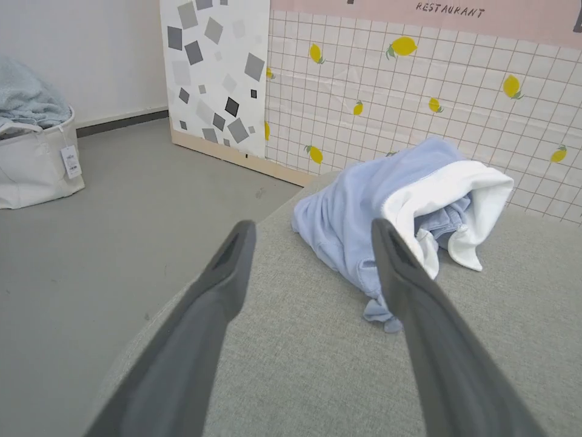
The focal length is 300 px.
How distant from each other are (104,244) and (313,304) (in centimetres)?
78.7

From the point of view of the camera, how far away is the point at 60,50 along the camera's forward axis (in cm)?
124.1

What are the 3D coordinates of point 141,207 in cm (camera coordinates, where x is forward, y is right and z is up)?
(99.9, -49.2, 3.6)

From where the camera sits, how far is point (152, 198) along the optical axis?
1048 millimetres

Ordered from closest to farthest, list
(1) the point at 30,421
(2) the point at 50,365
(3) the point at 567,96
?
(1) the point at 30,421, (2) the point at 50,365, (3) the point at 567,96

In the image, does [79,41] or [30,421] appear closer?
[30,421]

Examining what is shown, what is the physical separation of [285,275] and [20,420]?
54.3 cm

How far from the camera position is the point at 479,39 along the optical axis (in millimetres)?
709

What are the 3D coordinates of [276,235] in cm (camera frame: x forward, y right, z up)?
(35.4, -1.8, -1.9)

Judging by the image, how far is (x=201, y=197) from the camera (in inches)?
42.29

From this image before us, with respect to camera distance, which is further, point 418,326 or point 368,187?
point 368,187

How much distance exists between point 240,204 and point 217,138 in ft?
1.297

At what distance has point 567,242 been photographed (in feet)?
1.204

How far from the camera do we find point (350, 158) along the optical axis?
3.367 ft

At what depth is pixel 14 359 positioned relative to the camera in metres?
0.563

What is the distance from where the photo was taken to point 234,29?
39.81 inches

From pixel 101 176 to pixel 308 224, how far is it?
1125mm

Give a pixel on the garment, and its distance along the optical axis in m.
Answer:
[374,200], 0.278 m
